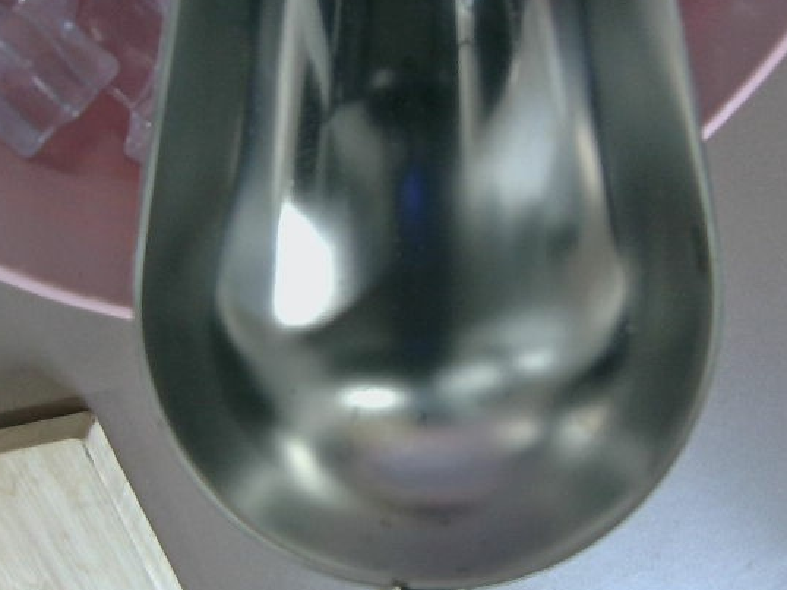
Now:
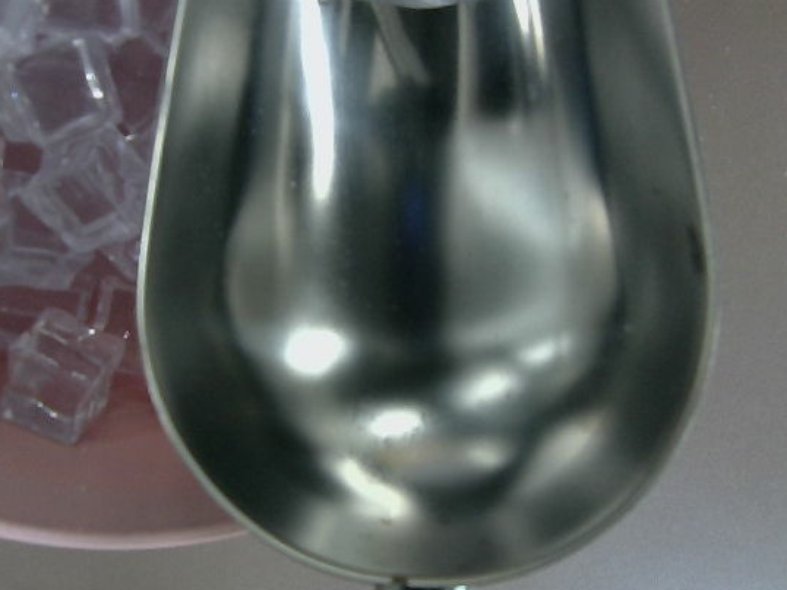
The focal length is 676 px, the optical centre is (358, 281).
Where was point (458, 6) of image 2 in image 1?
out of view
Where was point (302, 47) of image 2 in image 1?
out of view
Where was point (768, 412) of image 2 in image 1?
[767, 310]
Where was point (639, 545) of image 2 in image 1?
hidden
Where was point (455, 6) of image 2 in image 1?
out of view
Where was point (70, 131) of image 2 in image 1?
out of view
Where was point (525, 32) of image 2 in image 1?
out of view
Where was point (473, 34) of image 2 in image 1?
out of view
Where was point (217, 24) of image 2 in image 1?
out of view
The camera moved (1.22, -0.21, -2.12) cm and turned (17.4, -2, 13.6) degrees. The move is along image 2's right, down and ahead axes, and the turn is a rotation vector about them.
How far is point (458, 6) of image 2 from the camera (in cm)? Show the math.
Match in image 1: out of view, so can't triangulate
Estimated depth ≈ 14.0 cm
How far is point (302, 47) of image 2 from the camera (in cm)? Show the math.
Match in image 1: out of view, so can't triangulate
Estimated depth ≈ 13.9 cm
